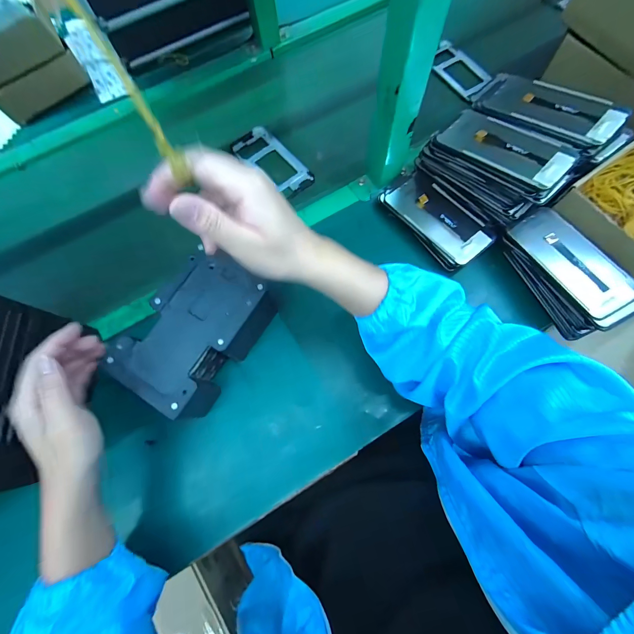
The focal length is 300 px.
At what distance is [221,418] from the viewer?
15.74 inches

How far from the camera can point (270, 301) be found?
0.386 m

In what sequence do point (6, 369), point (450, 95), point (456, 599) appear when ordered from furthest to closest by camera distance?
1. point (450, 95)
2. point (6, 369)
3. point (456, 599)

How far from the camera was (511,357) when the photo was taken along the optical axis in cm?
30.3

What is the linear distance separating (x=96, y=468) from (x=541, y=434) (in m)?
0.397

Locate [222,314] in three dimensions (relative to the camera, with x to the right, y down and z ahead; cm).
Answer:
(-11.2, -0.3, 35.8)

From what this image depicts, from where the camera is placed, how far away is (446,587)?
0.838 feet

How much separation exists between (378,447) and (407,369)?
248 millimetres

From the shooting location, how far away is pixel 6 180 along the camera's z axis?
535 mm

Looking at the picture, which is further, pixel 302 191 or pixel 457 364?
pixel 302 191

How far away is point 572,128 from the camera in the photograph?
37.4 cm

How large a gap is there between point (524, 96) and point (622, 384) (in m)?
0.376

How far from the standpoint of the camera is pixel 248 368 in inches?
16.32

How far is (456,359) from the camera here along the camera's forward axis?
0.296m

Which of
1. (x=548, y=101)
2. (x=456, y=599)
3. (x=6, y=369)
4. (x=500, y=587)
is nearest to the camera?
(x=500, y=587)

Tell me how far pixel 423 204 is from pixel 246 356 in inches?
13.33

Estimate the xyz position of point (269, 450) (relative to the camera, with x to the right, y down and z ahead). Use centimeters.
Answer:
(-6.0, 16.9, 38.5)

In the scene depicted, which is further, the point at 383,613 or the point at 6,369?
the point at 6,369

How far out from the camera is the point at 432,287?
0.284 metres

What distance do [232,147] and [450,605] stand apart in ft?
2.175

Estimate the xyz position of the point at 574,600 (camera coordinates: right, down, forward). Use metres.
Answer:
(0.137, 0.151, 0.161)

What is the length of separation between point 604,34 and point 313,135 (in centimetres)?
43.9

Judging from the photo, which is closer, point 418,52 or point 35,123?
point 418,52
